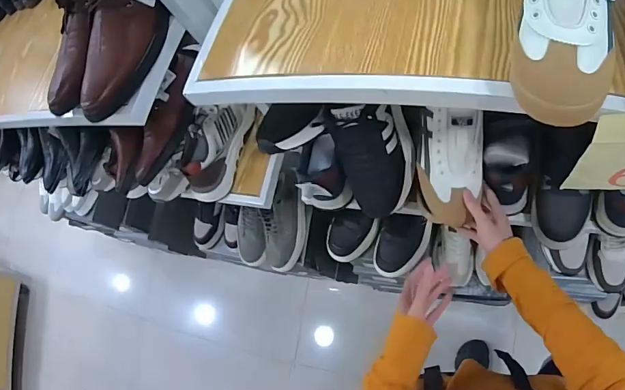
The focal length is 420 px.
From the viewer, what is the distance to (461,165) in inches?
22.05

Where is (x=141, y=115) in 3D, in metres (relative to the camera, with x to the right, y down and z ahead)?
(-0.221, -0.101, 0.498)

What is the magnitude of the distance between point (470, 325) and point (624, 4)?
116.0 cm

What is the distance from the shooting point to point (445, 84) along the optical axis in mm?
351

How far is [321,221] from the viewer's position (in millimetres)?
1056

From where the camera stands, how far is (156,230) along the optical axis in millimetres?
1355

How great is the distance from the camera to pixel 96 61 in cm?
45.7

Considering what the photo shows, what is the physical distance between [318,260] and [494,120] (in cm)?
64.0

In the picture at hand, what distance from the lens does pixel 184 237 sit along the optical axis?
4.632 feet

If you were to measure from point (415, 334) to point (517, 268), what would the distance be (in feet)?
0.516

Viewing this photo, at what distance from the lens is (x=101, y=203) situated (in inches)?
46.39

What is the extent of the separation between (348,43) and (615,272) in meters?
0.665

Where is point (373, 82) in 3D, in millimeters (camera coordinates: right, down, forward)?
(54, -104, 376)

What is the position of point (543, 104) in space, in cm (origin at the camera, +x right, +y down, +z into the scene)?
(17.3, -7.3, 28.1)

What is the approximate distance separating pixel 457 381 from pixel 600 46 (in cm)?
50.0

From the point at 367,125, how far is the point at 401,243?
1.334ft

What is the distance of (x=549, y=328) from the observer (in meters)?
0.422

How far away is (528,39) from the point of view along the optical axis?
0.280 metres
